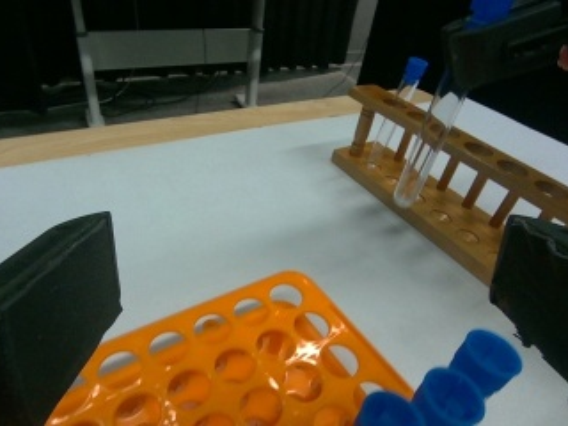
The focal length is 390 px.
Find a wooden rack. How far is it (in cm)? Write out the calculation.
Pixel: (462, 228)
Opposite edges: (442, 248), (494, 149)
Size in pixels = √((494 - 442)² + (248 - 149)²) = 112 px
Actual size ≈ 9.0 cm
Depth = focal length · actual size / size in pixels = 390 · 9.0 / 112 = 31.3 cm
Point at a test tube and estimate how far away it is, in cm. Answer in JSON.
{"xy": [416, 66], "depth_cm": 33.2}
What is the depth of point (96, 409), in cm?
15.4
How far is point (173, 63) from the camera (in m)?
1.72
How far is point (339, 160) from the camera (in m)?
0.42
